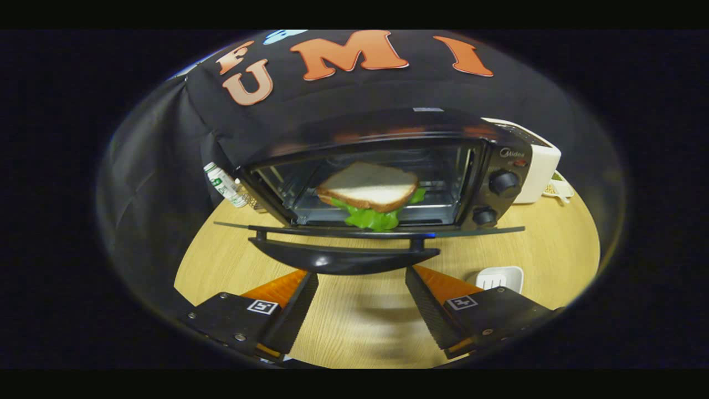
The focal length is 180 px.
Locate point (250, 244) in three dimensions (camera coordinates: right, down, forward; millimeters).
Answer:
(-256, 103, 366)

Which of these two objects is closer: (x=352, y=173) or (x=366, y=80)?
(x=352, y=173)

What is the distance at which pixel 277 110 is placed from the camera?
0.630 m

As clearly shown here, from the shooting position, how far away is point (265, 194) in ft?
0.825

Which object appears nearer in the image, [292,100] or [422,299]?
[422,299]

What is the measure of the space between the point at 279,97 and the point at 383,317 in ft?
2.841

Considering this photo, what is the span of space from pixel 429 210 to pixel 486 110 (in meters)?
0.583

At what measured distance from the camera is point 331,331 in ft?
0.631

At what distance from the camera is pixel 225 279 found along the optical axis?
299mm

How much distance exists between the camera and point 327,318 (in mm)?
209

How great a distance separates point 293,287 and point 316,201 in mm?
246

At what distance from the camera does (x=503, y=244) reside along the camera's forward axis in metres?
0.209

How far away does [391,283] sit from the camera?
0.226m

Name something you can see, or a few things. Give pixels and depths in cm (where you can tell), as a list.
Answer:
- white appliance (540, 165)
- white dish (501, 277)
- small white bottle (224, 185): 45.2 cm

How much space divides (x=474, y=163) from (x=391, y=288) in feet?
0.661

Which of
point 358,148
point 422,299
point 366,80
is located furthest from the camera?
point 366,80

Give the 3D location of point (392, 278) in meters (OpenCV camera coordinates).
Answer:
(0.046, 0.114, 0.231)

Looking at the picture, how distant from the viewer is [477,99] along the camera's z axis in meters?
0.427
